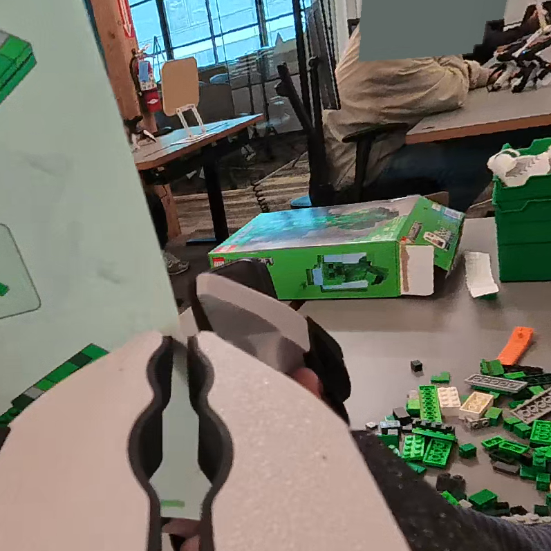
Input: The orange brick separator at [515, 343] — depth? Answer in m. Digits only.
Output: 0.596
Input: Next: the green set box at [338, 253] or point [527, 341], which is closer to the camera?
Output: point [527, 341]
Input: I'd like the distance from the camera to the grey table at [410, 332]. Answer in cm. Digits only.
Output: 67.2
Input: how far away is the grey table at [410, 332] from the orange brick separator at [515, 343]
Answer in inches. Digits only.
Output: 4.4
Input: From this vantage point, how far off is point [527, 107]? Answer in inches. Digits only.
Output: 85.2
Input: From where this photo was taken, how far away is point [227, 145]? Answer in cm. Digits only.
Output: 336.8
